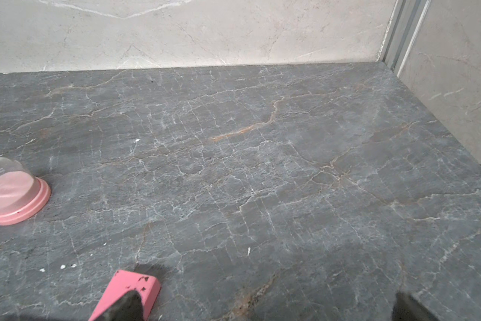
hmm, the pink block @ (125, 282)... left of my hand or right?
left
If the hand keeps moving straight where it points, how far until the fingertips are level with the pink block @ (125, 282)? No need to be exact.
2 in
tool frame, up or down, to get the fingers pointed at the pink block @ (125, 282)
down
